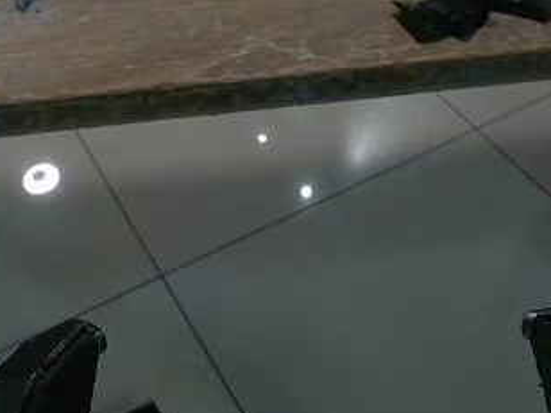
how far between the point at (256,365) and the point at (228,260)
(A) 7.6 inches
(B) 1.7 inches
(C) 3.6 inches
=> (A)
how far between the point at (424,8) and the point at (240,376)
(A) 32.8 inches
(B) 62.7 inches
(C) 120.1 inches
(D) 229.8 inches
=> (A)
how far between the point at (203,320) and the point at (169,333)
(A) 0.9 inches
(B) 2.1 inches
=> (B)
